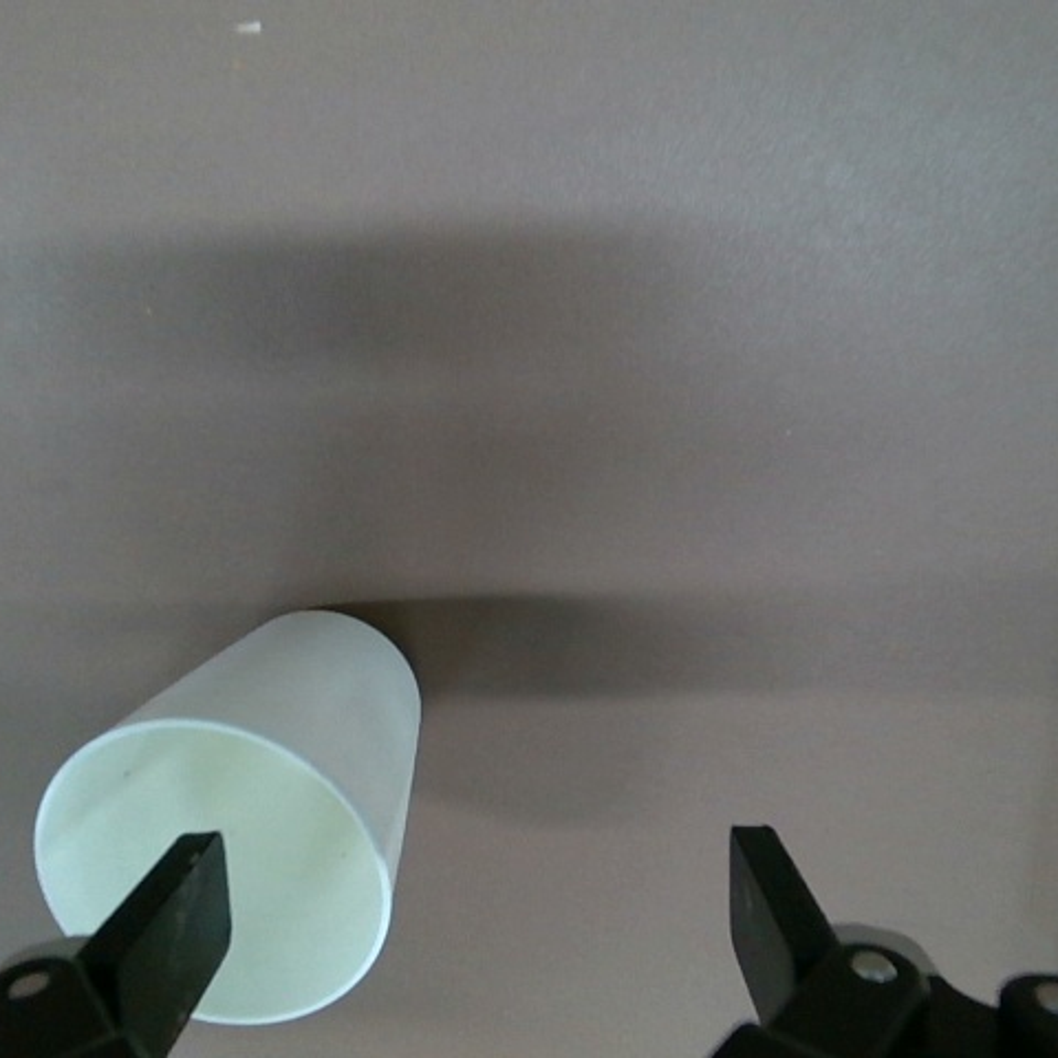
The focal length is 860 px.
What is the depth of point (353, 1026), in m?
0.290
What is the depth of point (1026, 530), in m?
0.220
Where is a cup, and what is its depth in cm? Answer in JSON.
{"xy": [281, 748], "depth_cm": 16.4}
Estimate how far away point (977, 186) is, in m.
0.197
